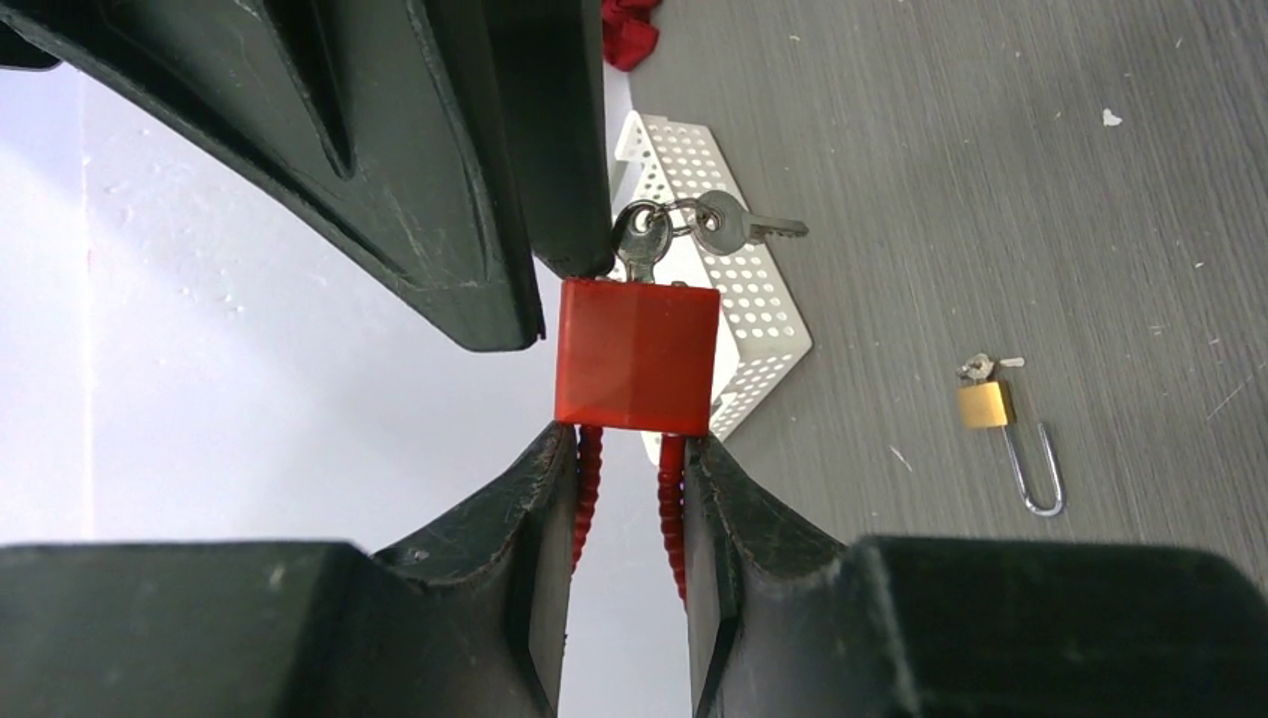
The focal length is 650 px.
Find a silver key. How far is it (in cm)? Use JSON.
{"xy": [640, 231], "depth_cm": 14.8}
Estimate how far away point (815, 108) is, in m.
0.51
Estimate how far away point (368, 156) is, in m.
0.09
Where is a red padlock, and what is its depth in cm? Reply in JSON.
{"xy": [636, 328], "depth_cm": 13.0}
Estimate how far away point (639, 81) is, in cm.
78.6
